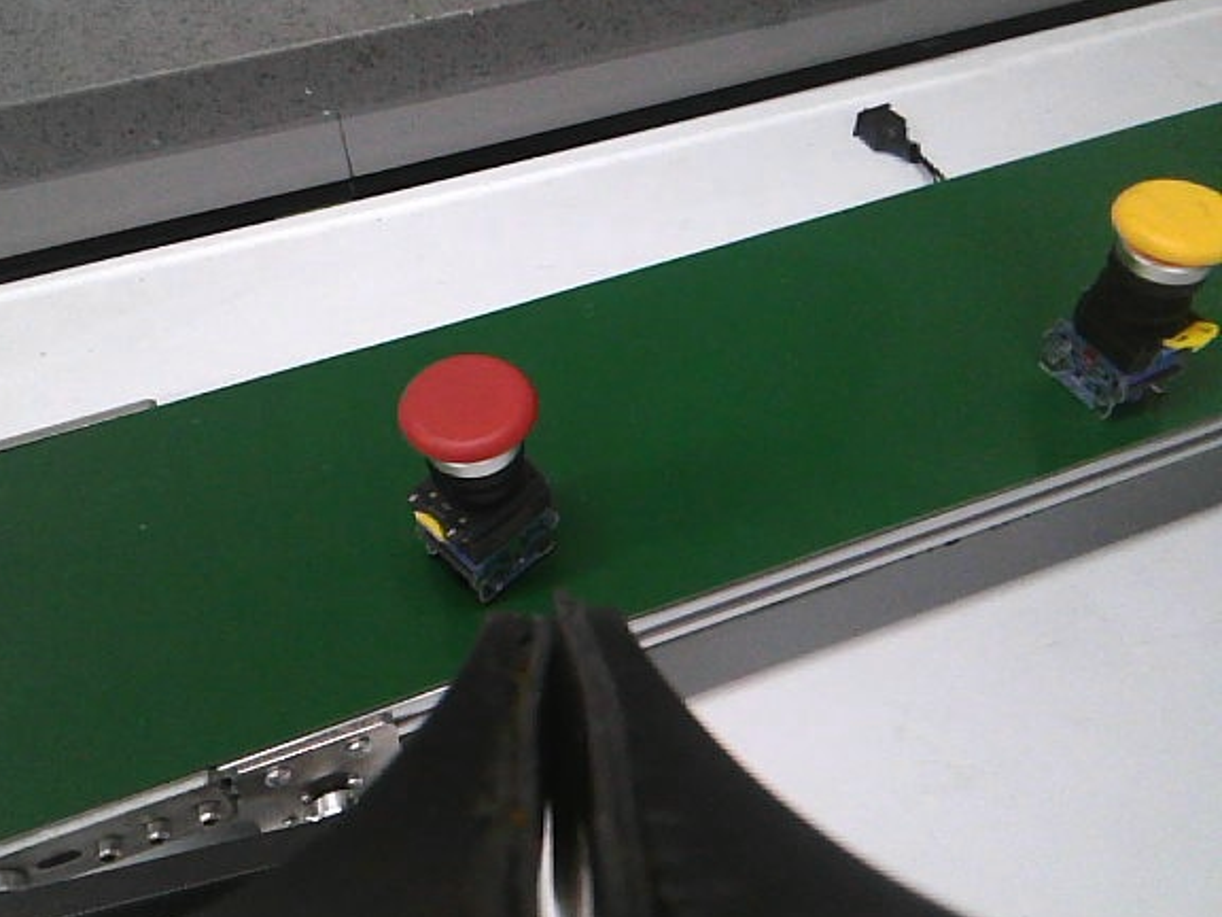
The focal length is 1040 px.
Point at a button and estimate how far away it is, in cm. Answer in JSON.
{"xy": [469, 408], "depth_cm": 28.2}
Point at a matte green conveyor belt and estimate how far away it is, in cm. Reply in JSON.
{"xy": [196, 582], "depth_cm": 34.3}
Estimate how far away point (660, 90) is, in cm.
59.5
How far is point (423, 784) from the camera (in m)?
0.079
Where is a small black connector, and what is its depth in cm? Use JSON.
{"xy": [879, 126], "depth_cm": 57.1}
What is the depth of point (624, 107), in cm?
59.6
